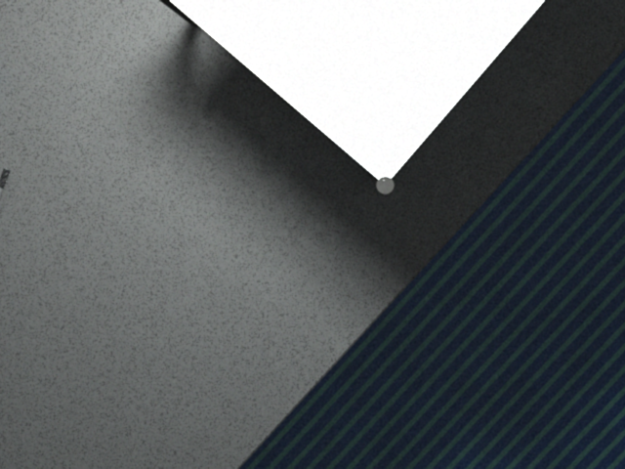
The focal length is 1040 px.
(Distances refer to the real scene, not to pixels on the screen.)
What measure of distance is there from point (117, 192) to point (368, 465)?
2.759 ft

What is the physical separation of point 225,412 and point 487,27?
20.60 inches

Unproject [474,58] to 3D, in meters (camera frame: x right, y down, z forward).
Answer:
(0.119, -0.130, 0.770)

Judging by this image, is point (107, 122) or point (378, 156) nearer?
point (378, 156)

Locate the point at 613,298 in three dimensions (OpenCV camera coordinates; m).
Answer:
(0.491, 0.104, 1.706)

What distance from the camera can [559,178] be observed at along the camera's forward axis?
1693mm

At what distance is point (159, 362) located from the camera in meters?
1.097

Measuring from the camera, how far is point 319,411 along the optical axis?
1739mm

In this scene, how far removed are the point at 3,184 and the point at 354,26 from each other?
0.477 meters

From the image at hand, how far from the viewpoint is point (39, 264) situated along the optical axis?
1.093 metres

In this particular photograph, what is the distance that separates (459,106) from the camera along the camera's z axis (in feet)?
3.491

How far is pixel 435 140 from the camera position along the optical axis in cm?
106.8

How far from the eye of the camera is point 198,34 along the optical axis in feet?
3.500

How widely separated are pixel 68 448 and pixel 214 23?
0.542 meters

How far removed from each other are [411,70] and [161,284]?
429 mm

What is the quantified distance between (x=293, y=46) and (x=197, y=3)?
78 millimetres

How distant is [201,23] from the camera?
77.4 cm

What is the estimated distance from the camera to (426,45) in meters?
0.770

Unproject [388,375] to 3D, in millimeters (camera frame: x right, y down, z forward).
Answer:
(125, 233, 1730)
